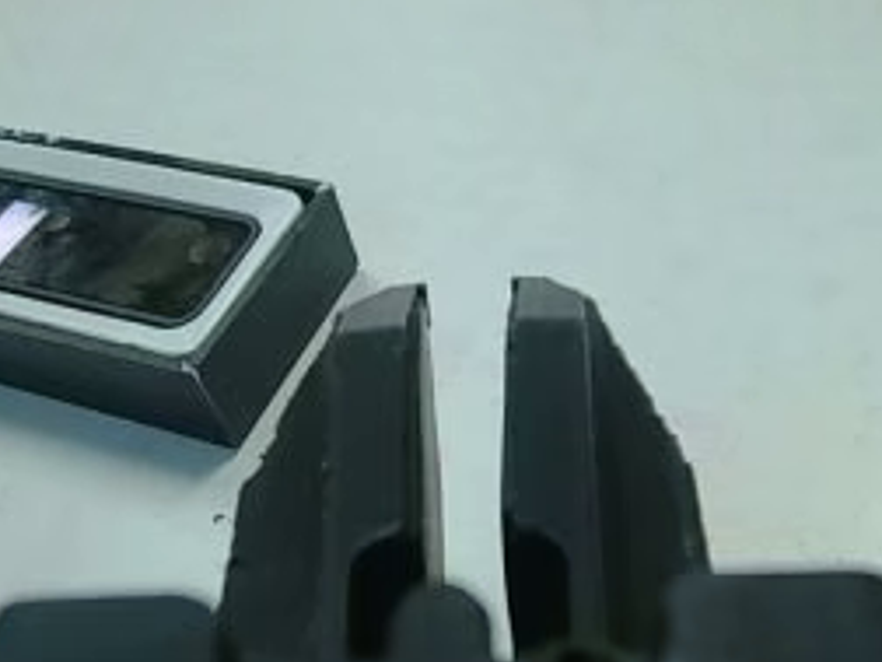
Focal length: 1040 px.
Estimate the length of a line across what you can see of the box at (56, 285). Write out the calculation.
Physical size ≈ 5.3 cm
Edges: (28, 391), (96, 144)
Size in the image = √((96 - 28)² + (391 - 144)²) = 256 px
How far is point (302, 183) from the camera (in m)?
0.195
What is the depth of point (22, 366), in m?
0.193
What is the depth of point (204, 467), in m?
0.180
